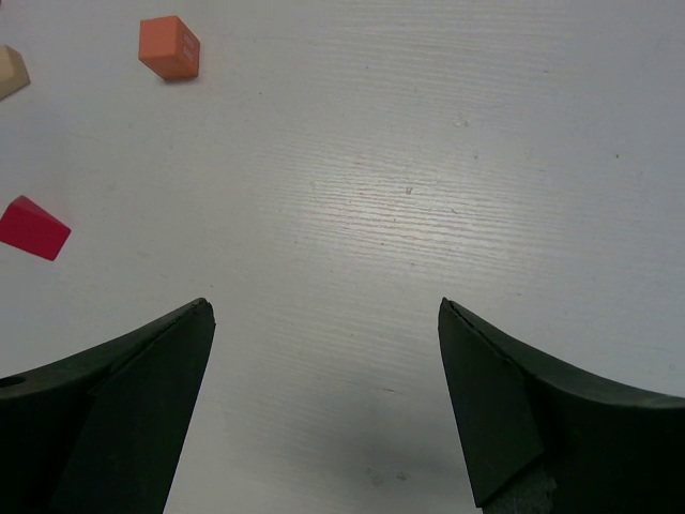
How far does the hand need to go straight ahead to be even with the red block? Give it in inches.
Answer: 5.2
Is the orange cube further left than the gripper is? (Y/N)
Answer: Y.
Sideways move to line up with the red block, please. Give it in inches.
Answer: 9.0 to the left
